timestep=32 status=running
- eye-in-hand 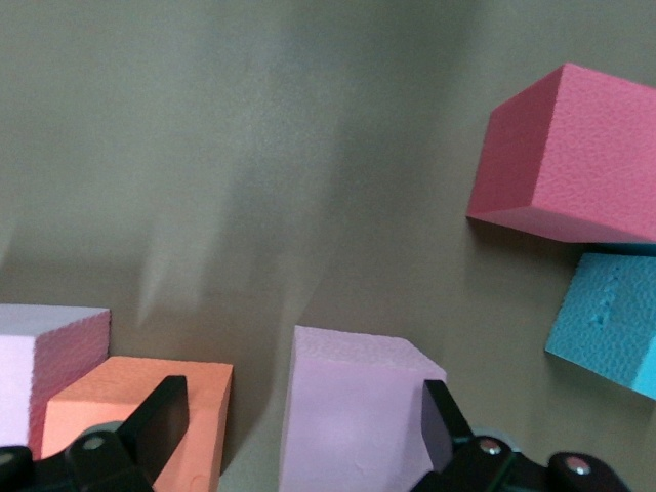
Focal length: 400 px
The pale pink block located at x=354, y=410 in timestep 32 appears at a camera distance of 15.2 centimetres.
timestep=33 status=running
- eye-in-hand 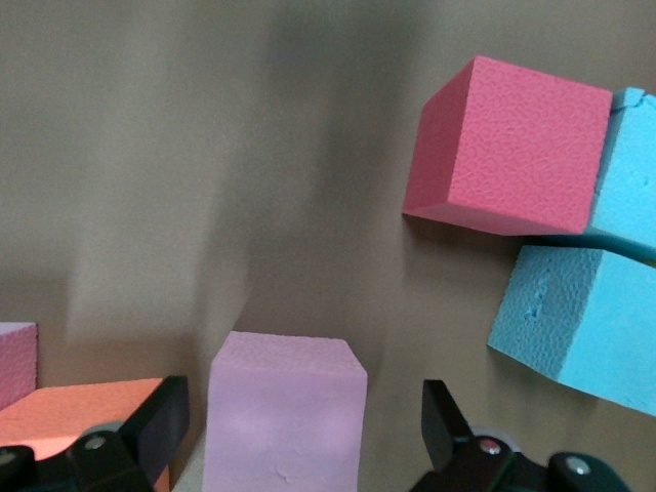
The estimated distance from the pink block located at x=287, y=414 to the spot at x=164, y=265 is 10.1 centimetres.
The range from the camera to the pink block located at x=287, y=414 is 15.0 centimetres.
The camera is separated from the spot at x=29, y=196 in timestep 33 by 19.2 centimetres.
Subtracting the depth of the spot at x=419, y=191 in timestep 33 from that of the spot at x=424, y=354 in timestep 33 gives 2.9 centimetres.
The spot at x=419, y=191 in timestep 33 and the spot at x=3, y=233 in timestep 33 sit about 20.2 centimetres from each other.
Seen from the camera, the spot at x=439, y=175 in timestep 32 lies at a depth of 21.3 centimetres.
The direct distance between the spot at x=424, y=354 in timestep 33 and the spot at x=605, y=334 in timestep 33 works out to 8.5 centimetres.
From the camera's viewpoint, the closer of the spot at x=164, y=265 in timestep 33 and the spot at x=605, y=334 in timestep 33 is the spot at x=605, y=334 in timestep 33.
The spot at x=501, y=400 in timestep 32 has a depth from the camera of 22.0 centimetres.
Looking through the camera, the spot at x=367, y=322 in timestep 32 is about 21.2 centimetres away.
